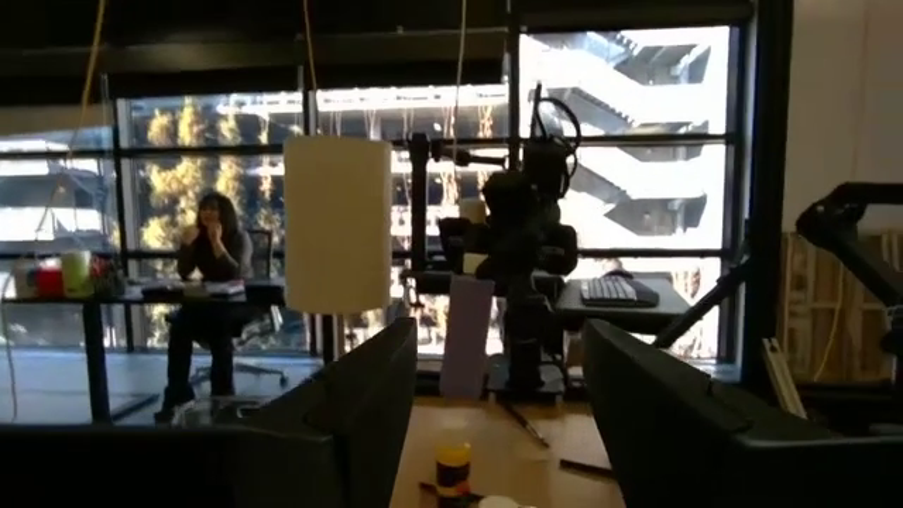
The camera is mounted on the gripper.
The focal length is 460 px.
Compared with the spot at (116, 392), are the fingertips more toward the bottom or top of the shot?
The fingertips are closer to the top edge than the spot at (116, 392).
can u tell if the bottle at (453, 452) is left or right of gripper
Hmm, left.
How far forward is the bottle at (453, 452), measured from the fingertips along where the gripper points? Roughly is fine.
About 25 cm, forward only.
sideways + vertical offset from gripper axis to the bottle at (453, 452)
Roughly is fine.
Shift 1 cm to the left and 27 cm down.
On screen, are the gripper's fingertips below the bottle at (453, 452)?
No.
